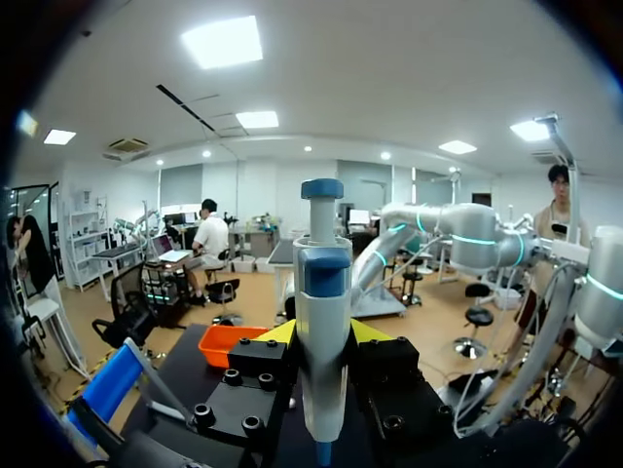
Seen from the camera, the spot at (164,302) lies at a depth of 6.2 feet.
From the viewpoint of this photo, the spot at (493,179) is 14.5 feet away.
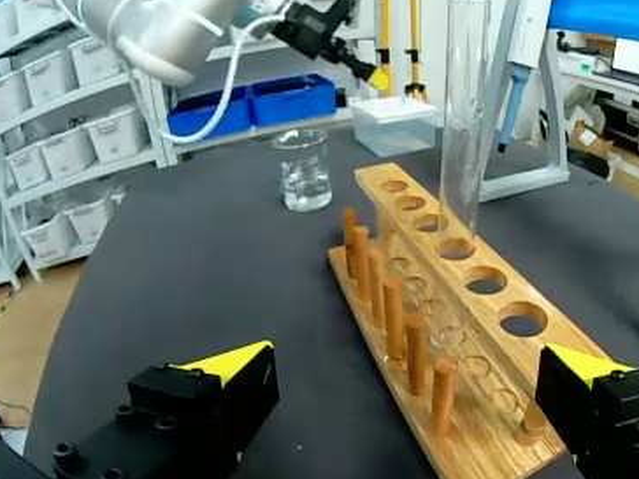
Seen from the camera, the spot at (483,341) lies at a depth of 0.5 feet.
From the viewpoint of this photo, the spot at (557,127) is 1.2 feet away.
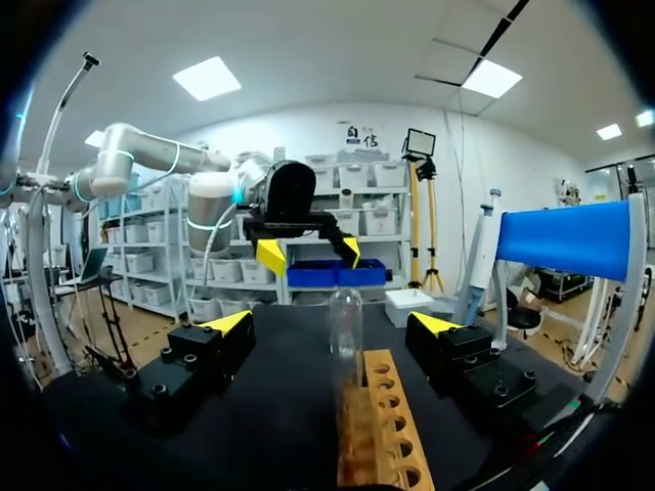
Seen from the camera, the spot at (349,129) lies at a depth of 7.7 feet.
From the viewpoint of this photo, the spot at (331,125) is 7.7 feet away.
